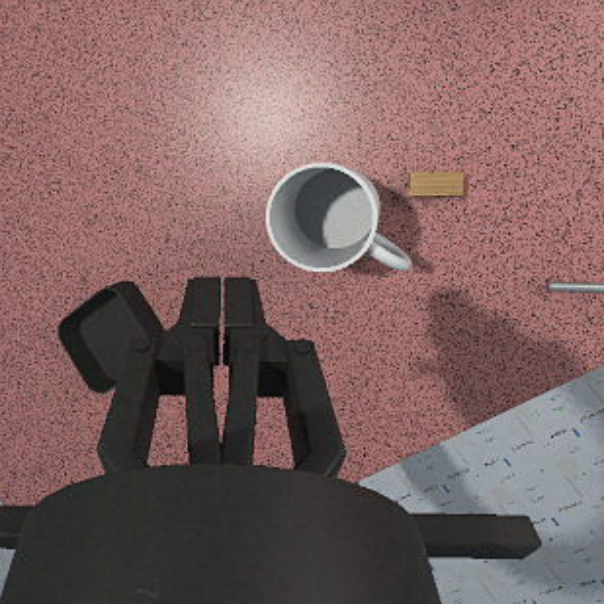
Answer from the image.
distance from the mug @ (x=329, y=219) to the tray @ (x=106, y=333) (cm): 29.8
the block @ (x=436, y=184) distance from viewpoint (cm): 37.9
camera range to the spot at pixel (x=22, y=356) (cm): 53.8
depth at the mug @ (x=329, y=219) (cm): 41.6
range the block @ (x=436, y=184) to the spot at pixel (x=182, y=128) (cm): 25.0
nearest pick (the spot at pixel (x=507, y=475), the tray @ (x=106, y=333)): tray @ (x=106, y=333)
depth of the spot at pixel (x=257, y=260) (cm): 44.3
